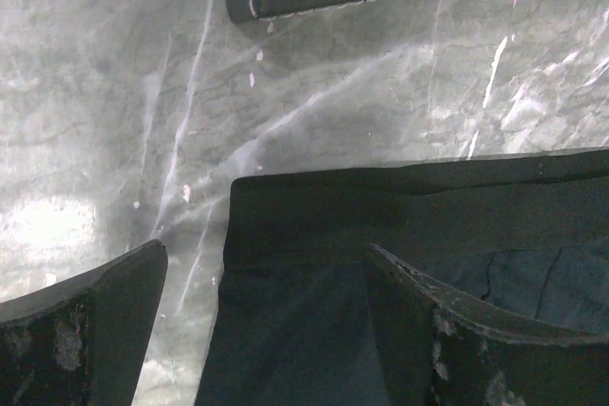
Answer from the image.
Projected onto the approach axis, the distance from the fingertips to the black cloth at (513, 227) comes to 1.5 in.
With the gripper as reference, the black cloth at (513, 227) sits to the right.
